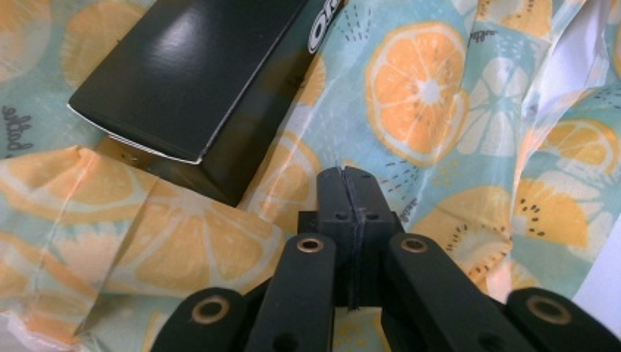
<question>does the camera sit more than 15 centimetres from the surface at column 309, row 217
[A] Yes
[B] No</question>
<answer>[B]</answer>
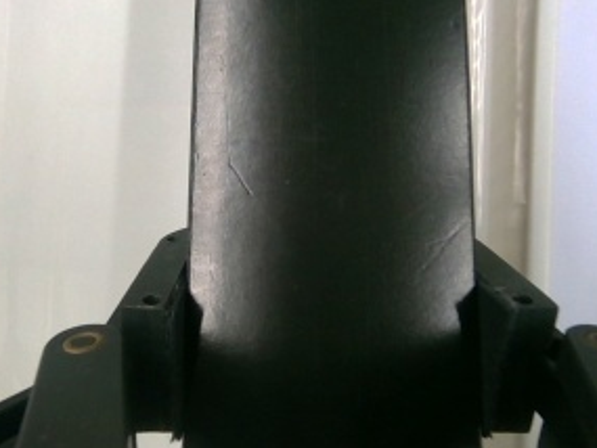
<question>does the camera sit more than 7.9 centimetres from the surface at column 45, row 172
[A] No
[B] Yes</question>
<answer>[B]</answer>
